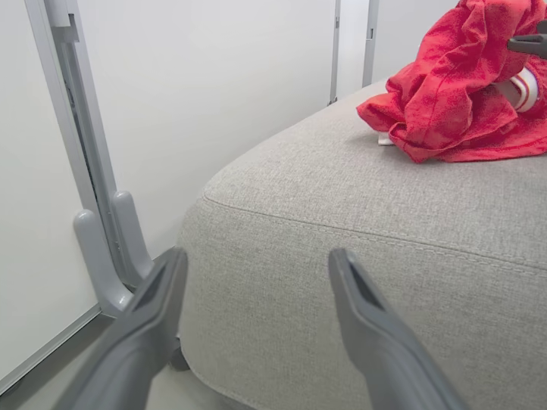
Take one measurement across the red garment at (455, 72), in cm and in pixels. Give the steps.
True size ≈ 13.9 cm
Edge pixels: (447, 12), (469, 161)
Size in the image = √((469 − 447)² + (161 − 12)²) = 151 px
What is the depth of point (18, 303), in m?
0.494
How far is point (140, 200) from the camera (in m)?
0.671
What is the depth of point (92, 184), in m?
0.595
